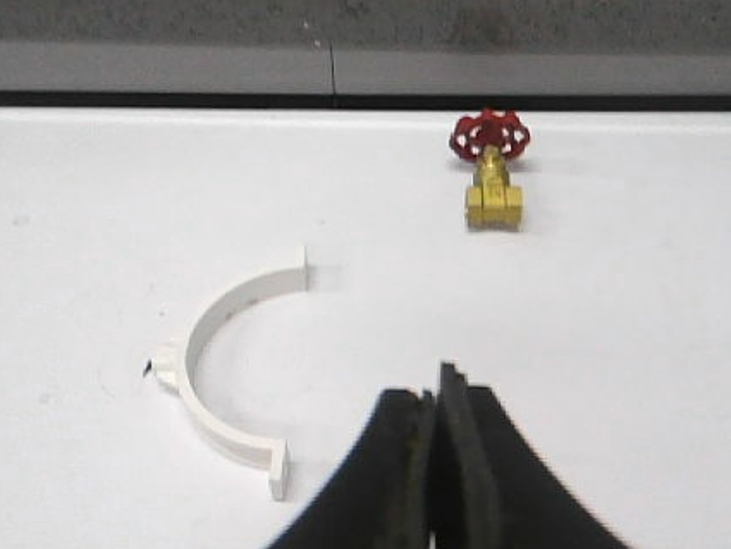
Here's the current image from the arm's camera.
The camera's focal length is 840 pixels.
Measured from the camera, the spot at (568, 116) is 0.588 m away.
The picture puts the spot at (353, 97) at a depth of 0.605 m.
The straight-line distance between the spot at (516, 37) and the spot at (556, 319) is 0.197 m.
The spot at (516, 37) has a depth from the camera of 0.544 m.
